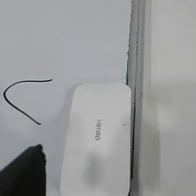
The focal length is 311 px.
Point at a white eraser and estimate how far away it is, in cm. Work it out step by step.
Pixel: (97, 142)
Opposite edges: (65, 144), (130, 145)
Size in the image = sqrt((130 - 65)**2 + (145 - 144)**2) = 65 px
Real size ~ 5.8 cm
Distance from the camera = focal length * real size / size in the image = 311 * 5.8 / 65 = 27.8 cm
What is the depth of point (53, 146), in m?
0.309
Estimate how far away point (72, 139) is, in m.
0.280
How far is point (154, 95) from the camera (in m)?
0.347
